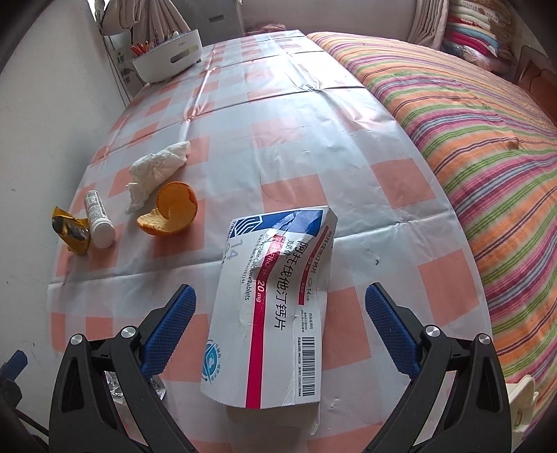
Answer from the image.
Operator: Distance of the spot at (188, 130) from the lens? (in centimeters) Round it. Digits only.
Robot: 27
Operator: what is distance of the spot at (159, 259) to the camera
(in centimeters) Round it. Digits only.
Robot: 18
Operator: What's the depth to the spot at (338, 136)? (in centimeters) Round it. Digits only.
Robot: 22
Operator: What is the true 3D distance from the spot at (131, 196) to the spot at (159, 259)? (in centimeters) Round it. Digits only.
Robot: 8
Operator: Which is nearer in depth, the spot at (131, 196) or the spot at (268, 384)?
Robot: spot at (268, 384)
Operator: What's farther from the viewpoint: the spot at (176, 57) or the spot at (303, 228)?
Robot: spot at (176, 57)
